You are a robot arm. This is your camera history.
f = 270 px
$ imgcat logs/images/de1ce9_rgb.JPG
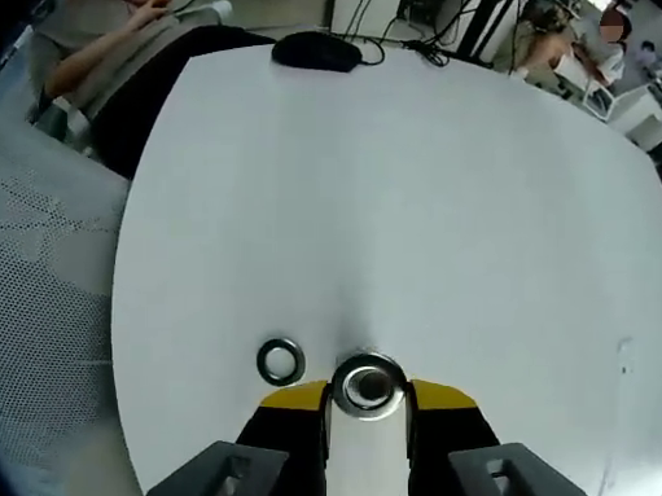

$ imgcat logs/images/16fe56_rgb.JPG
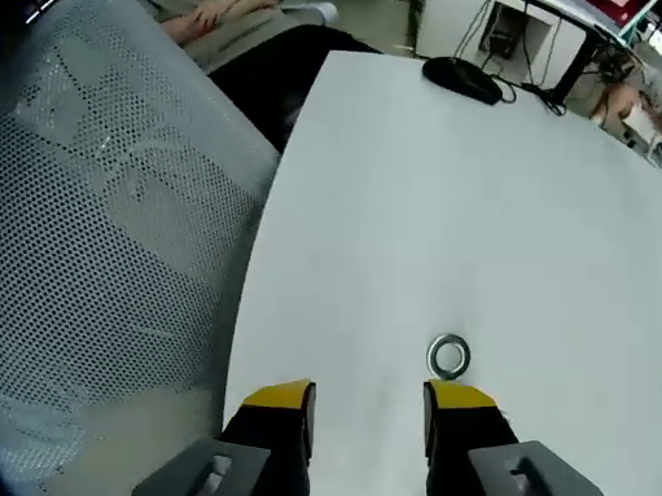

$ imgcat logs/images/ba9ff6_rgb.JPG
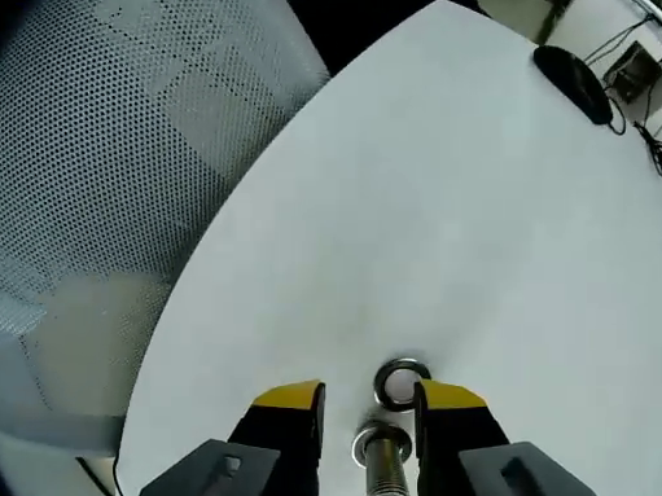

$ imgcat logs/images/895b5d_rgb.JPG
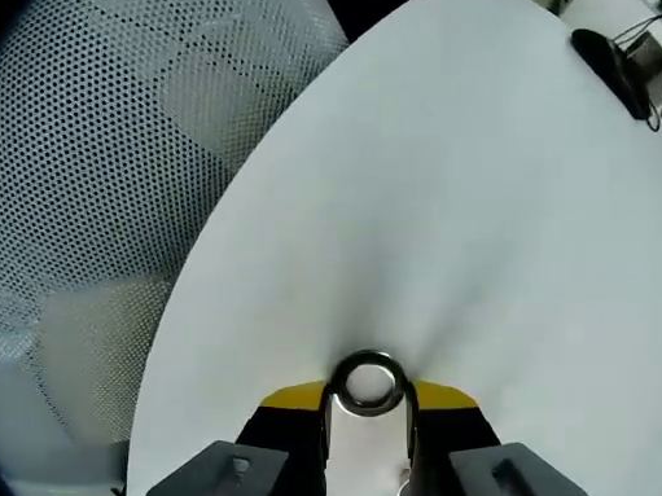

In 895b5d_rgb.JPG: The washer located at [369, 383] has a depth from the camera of 11.7 cm.
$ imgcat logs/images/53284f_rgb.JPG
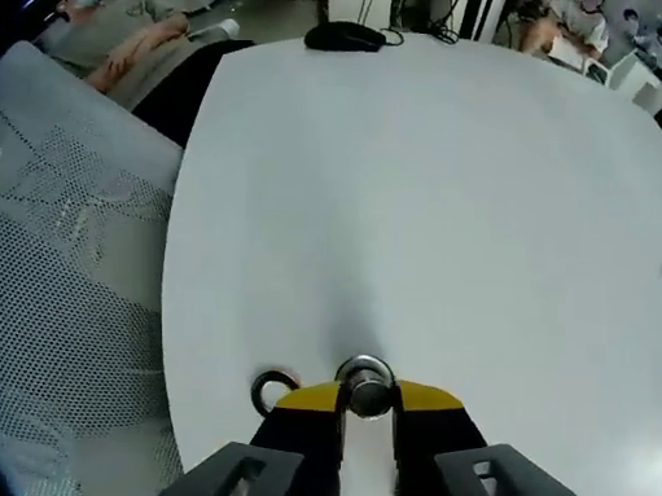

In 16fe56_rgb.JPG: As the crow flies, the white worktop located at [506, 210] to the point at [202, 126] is 28.0 cm.
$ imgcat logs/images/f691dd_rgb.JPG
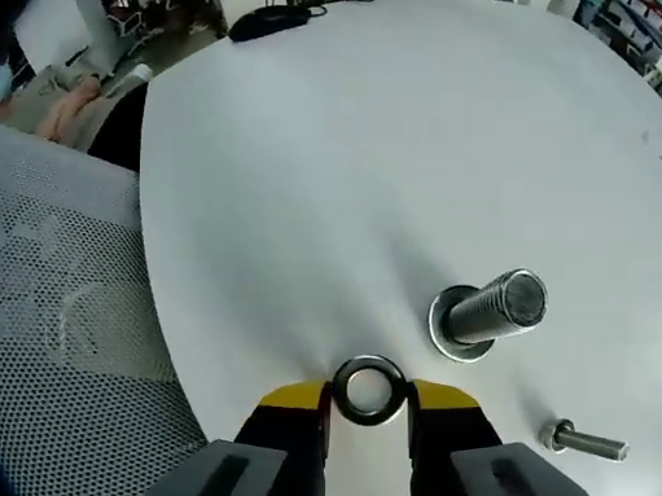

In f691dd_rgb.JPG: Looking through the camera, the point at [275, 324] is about 13.9 cm away.
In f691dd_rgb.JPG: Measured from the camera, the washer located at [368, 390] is 11.8 cm away.
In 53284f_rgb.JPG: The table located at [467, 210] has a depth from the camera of 20.4 cm.
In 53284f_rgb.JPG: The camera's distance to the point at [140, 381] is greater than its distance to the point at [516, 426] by 4.0 cm.
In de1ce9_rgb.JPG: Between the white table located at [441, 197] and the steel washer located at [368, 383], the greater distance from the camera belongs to the white table.
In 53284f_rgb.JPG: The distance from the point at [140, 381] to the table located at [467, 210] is 31.6 cm.
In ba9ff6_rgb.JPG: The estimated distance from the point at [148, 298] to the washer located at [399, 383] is 21.7 cm.
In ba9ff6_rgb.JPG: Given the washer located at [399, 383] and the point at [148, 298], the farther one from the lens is the point at [148, 298].
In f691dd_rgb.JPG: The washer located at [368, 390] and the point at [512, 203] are 14.4 cm apart.
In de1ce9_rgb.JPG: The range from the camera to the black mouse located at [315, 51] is 26.5 cm.
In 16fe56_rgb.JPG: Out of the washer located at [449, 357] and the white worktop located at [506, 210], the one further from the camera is the white worktop.
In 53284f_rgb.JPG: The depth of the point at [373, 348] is 17.0 cm.
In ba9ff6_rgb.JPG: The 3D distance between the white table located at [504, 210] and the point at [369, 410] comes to 16.3 cm.
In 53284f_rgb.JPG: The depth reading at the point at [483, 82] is 27.7 cm.
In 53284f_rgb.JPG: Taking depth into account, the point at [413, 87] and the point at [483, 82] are 11.4 cm apart.
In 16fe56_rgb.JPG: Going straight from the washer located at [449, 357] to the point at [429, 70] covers 34.2 cm.
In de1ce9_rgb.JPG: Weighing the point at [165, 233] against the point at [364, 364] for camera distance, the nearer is the point at [364, 364].
